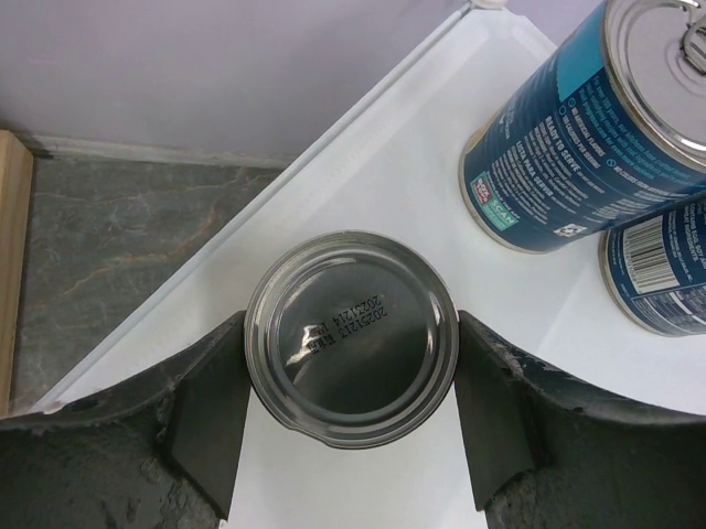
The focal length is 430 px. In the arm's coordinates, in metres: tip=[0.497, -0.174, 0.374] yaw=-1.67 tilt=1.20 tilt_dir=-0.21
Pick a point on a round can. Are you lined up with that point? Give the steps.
Round can: pixel (594, 148)
Going straight down, the gripper lands at: (353, 319)
Error right in the image ≈ 0.083 m
Error up in the image ≈ 0.062 m
Image right, in the arm's axes = (cos(yaw), sin(yaw)) = (cos(-1.67), sin(-1.67)) = (-0.099, -0.995)
Image up, in the arm's axes = (-sin(yaw), cos(yaw)) = (0.995, -0.099)
Move = error right · image right + error up · image up = 0.083 · (-0.099, -0.995) + 0.062 · (0.995, -0.099) = (0.053, -0.089) m
Target = tip + move = (0.497, -0.174) + (0.053, -0.089) = (0.550, -0.263) m
Length of the move = √(0.053² + (-0.089)²) = 0.104 m
Lined up (within 0.02 m)? 0.104 ≥ 0.02, so no
